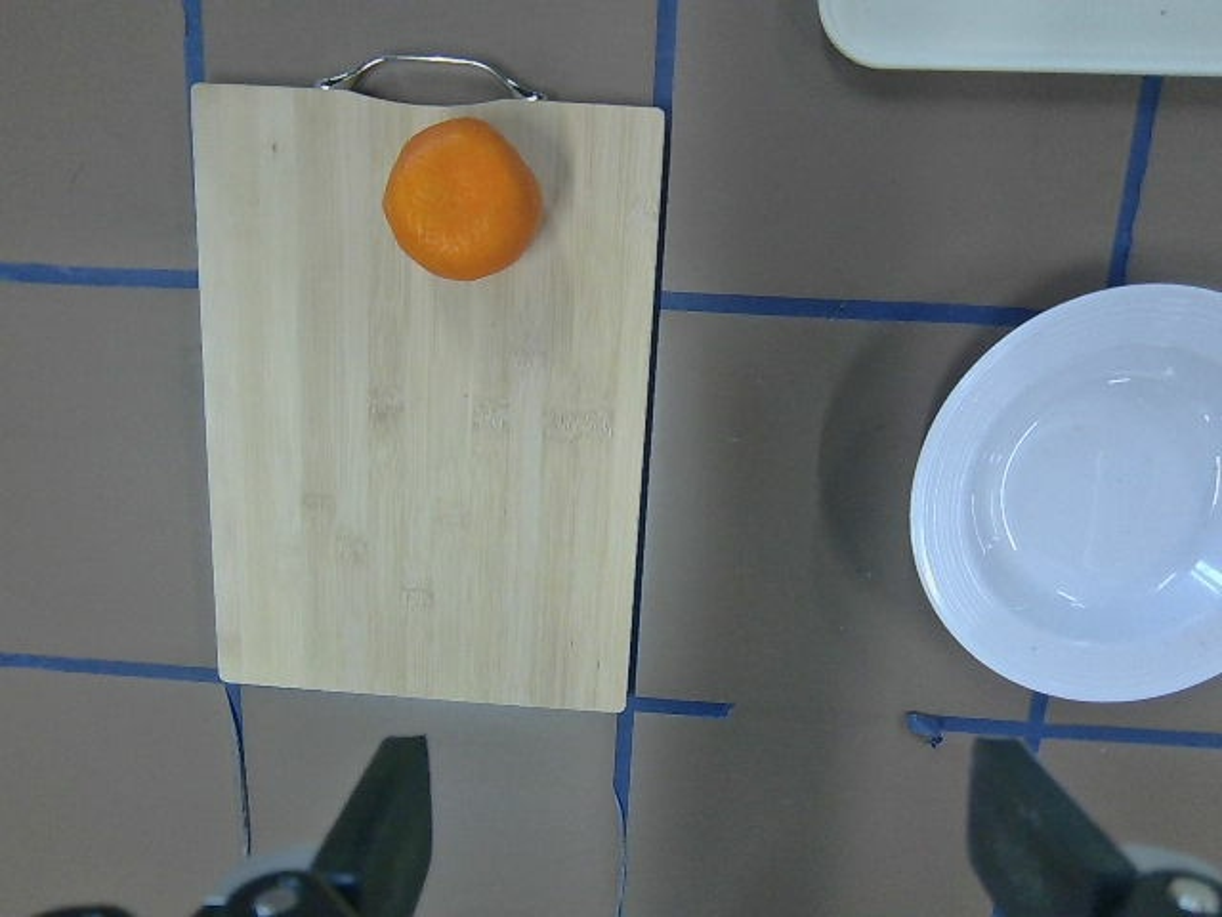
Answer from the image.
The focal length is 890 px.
To fit around the orange, the fingers should spread 2.7 inches.
Along the camera's viewing axis, the orange is 15.4 inches out.
